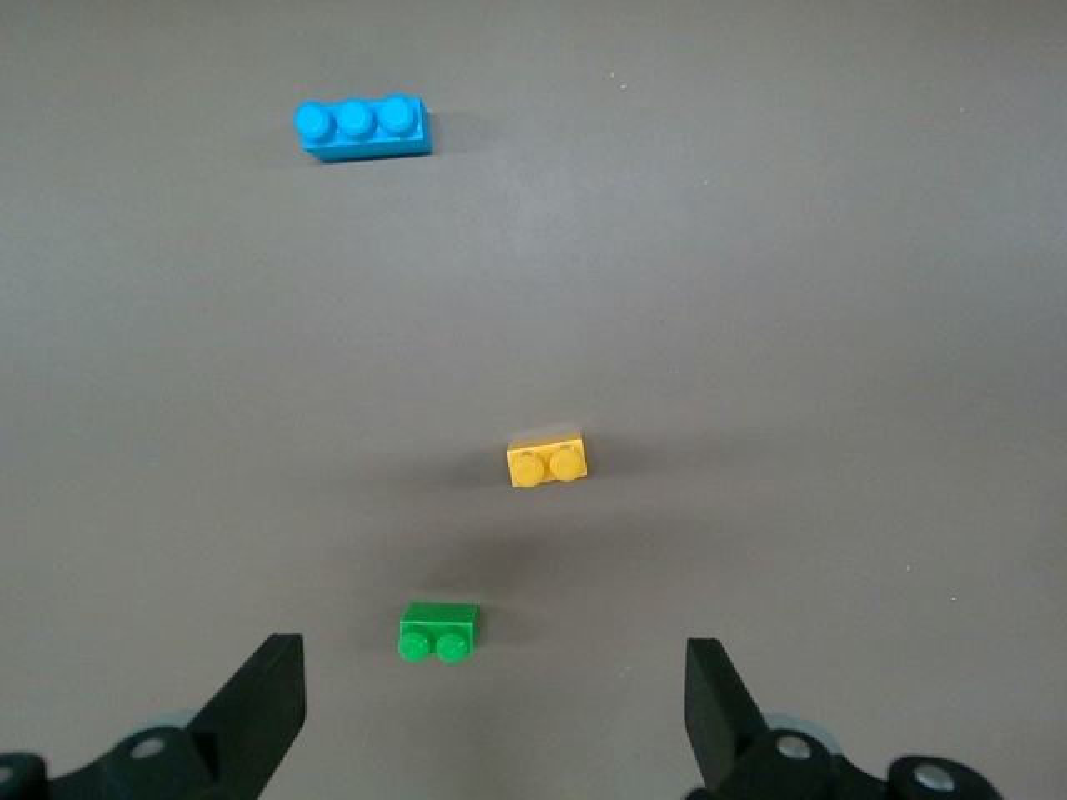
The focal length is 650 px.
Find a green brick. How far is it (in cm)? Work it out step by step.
Pixel: (442, 629)
Edge pixels: (401, 630), (476, 634)
Size in the image = sqrt((476 - 401)^2 + (634 - 630)^2) = 75 px
Real size ≈ 6.4 cm
Distance = focal length * real size / size in the image = 650 * 6.4 / 75 = 55.5 cm
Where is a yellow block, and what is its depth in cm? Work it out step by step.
Pixel: (539, 462)
Edge pixels: (508, 467), (584, 455)
Size in the image = sqrt((584 - 508)^2 + (467 - 455)^2) = 77 px
Real size ≈ 6.1 cm
Distance = focal length * real size / size in the image = 650 * 6.1 / 77 = 51.5 cm
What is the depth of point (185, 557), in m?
0.580
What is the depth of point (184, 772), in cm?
10.1
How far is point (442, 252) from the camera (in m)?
0.539
